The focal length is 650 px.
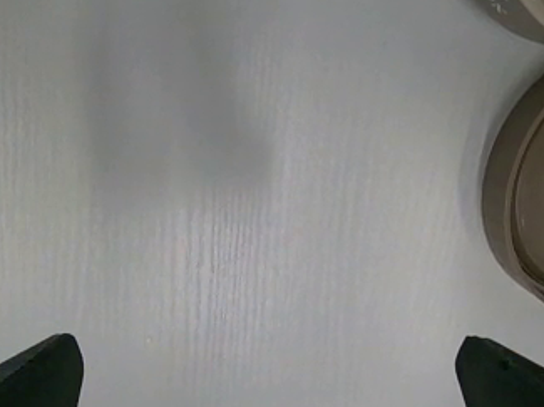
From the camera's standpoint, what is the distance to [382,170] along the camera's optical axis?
261mm

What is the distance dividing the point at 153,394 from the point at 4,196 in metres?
0.098

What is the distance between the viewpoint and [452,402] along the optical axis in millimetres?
301

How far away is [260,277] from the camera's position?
0.855 ft

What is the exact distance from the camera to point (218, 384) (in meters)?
0.269

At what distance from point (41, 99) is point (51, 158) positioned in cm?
2.0

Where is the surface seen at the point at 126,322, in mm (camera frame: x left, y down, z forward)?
(57, 47, 252)

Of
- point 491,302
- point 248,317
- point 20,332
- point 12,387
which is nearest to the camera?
point 12,387

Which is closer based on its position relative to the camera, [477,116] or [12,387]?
[12,387]

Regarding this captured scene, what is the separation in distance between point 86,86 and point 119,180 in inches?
1.34

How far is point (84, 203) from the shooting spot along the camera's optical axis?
23.7 centimetres

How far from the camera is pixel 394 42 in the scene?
249mm

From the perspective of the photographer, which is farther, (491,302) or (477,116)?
(491,302)

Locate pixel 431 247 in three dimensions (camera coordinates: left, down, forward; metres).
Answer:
(-0.067, 0.019, 0.275)

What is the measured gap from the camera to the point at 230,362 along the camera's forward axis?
0.268m

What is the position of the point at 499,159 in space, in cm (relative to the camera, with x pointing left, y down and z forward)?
(-9.2, -1.7, 26.5)

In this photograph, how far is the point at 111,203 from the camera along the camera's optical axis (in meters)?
0.240

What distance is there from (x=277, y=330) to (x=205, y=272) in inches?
1.61

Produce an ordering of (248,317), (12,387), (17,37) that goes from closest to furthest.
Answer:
1. (12,387)
2. (17,37)
3. (248,317)

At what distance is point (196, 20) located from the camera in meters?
0.231

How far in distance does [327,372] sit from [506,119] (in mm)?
130

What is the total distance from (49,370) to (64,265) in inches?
4.68

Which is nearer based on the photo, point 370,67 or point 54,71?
point 54,71
